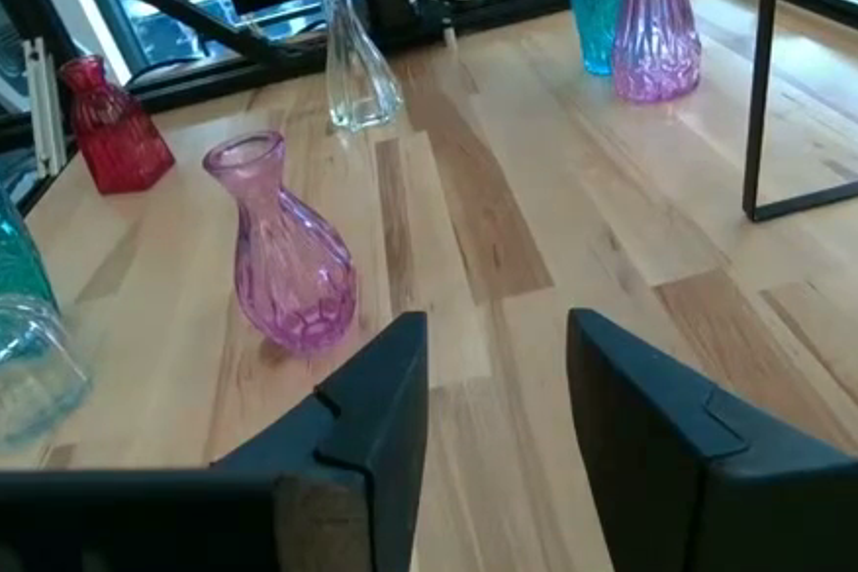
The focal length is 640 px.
Q1. how far forward must the claw go to be level with the pink bottle-like vase near (294, 263)
(in millimeters) Digits only.
A1. 183

Q2. Could you work out how far sideways the hand must move to line up with the pink bottle-like vase near (294, 263) in millimeters? Digits only. Positive means right.
A2. -80

